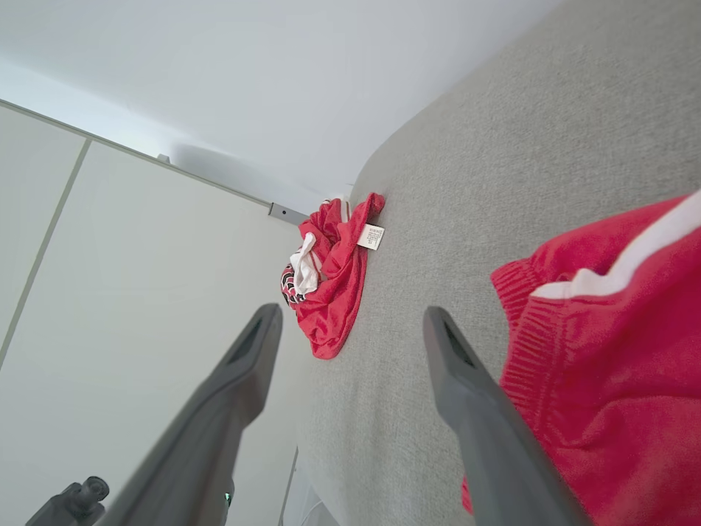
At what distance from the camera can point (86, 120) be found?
3.369ft

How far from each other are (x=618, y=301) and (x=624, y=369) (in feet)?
0.082

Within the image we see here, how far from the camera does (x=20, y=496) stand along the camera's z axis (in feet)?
2.563

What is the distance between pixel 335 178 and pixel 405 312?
80.0 centimetres

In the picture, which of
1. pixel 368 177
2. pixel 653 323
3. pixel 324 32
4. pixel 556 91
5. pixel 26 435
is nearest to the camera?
pixel 653 323

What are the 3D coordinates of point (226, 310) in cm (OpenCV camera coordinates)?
(-36.2, 14.1, 105.1)

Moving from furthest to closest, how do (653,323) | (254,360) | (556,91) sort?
(556,91), (653,323), (254,360)

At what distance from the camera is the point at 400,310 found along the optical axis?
0.312m

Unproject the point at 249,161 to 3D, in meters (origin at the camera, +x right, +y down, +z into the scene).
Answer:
(-0.291, -0.288, 1.068)

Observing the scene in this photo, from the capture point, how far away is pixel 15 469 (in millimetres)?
784

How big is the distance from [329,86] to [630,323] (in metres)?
0.702

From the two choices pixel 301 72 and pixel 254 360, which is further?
pixel 301 72

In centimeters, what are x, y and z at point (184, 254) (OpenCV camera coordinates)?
(-45.5, -2.3, 100.0)

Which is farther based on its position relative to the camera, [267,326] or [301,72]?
[301,72]

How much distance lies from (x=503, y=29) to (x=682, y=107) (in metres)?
0.434

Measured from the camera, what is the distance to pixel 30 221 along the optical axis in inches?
32.70

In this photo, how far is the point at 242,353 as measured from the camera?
0.293 feet

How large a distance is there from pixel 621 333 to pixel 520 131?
0.587ft

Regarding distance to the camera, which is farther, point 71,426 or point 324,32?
point 71,426

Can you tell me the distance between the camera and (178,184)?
100.4 centimetres

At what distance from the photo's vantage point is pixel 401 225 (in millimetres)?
362

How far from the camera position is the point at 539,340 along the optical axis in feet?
0.478

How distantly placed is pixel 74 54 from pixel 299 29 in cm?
52.3
